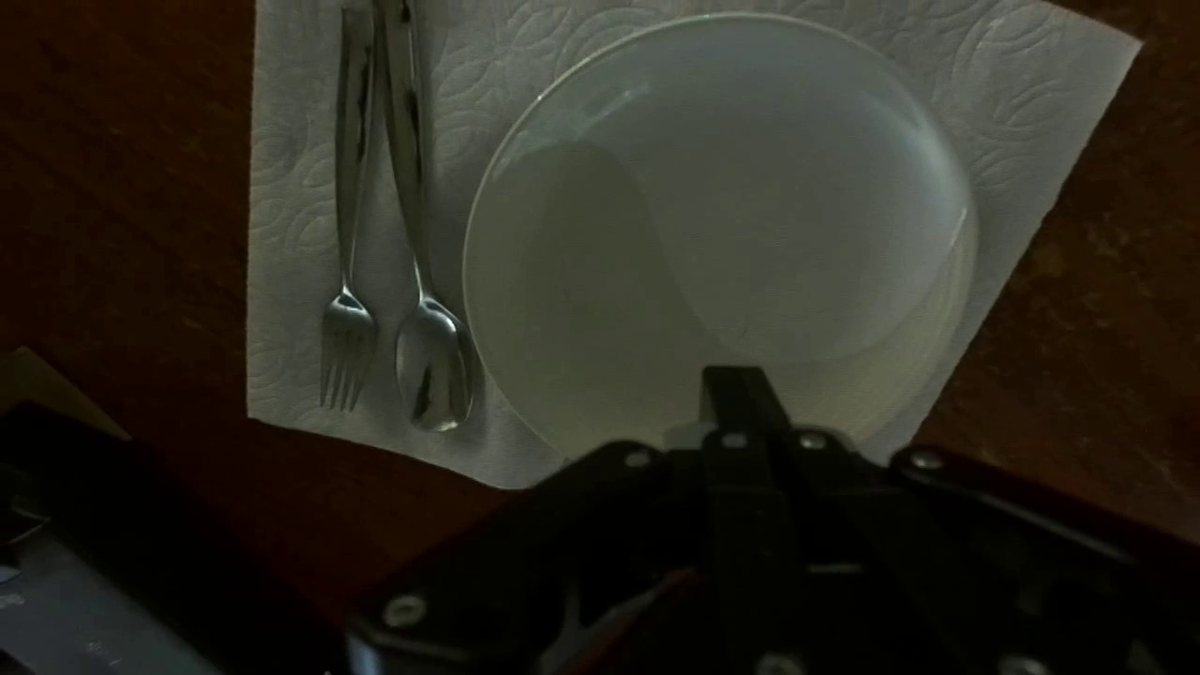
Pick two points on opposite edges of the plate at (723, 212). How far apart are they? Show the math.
Physical size ≈ 22.0 cm
Opposite edges: (466, 245), (974, 217)
Apparent size = √((974 - 466)² + (245 - 217)²) = 509 px
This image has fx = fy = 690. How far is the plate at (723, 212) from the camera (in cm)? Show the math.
Depth = focal length · physical size / apparent size = 690 · 22.0 / 509 = 29.8 cm
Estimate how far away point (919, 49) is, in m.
0.281
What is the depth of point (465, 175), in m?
0.297
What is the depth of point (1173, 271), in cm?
33.2
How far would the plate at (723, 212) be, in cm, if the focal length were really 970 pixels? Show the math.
Depth = focal length · physical size / apparent size = 970 · 22.0 / 509 = 41.9 cm
